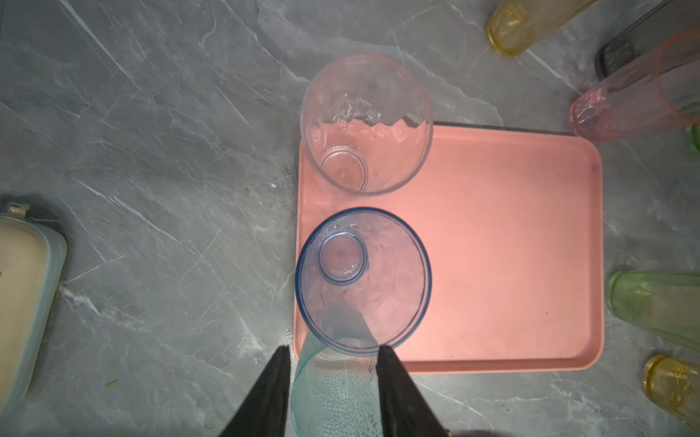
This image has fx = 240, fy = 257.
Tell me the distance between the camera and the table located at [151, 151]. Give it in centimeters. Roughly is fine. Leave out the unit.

27

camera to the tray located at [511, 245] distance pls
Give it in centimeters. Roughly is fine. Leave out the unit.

30

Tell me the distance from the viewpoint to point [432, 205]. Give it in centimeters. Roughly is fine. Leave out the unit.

30

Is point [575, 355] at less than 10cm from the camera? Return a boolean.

False

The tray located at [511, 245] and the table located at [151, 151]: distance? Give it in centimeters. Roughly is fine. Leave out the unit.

44

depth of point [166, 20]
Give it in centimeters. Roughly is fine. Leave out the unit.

28

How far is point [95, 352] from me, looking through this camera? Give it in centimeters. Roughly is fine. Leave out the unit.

26

